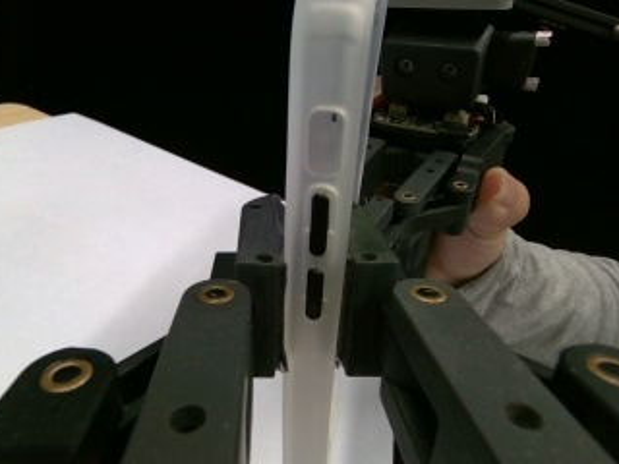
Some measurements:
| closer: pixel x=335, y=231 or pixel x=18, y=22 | pixel x=335, y=231 |
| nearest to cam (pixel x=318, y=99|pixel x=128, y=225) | pixel x=318, y=99 |
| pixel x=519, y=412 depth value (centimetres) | 5.2 |
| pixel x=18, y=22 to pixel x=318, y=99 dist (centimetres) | 120.2 |
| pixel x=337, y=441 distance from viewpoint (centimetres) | 28.7 |
